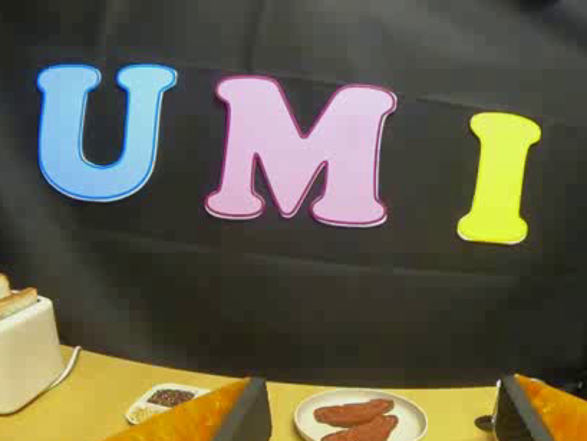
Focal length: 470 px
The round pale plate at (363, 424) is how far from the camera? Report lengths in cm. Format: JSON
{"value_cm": 65}
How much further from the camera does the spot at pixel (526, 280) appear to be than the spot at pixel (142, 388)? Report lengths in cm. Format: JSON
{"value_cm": 15}
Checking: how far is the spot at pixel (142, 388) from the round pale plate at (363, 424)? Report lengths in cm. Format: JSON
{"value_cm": 37}
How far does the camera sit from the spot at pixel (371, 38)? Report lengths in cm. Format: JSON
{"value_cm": 87}
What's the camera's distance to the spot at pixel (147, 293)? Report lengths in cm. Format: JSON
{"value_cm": 91}
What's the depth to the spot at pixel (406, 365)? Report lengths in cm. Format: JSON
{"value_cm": 90}
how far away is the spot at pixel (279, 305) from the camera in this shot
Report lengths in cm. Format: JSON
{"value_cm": 90}
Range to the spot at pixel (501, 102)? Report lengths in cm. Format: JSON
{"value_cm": 87}
